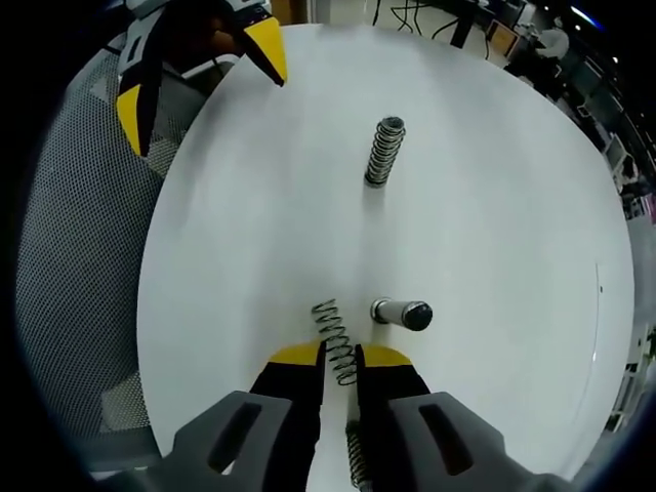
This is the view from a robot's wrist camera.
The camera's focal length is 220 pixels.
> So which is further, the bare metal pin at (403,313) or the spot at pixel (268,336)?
spot at pixel (268,336)
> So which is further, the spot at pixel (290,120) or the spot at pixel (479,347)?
spot at pixel (290,120)
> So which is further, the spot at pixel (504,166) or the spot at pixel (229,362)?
spot at pixel (504,166)
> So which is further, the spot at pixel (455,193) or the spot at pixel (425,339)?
spot at pixel (455,193)
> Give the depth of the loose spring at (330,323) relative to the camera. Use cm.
12.6
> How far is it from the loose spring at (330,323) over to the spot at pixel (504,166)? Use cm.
22.3
